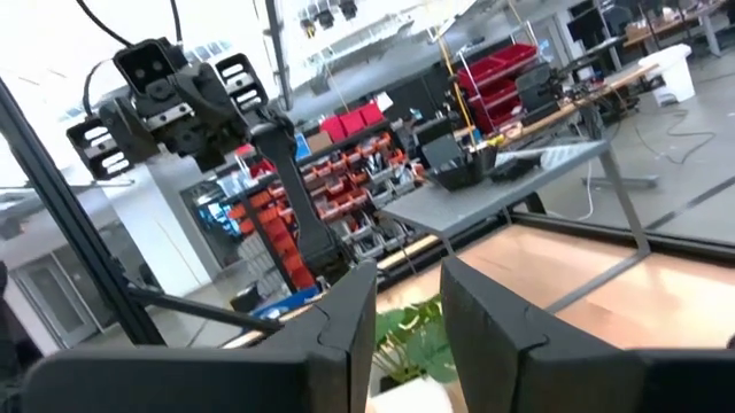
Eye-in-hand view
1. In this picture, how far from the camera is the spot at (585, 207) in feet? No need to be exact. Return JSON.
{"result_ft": 9}
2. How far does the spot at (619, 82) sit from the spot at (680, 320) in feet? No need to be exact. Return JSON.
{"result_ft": 9}
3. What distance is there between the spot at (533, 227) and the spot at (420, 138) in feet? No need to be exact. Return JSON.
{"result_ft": 6}
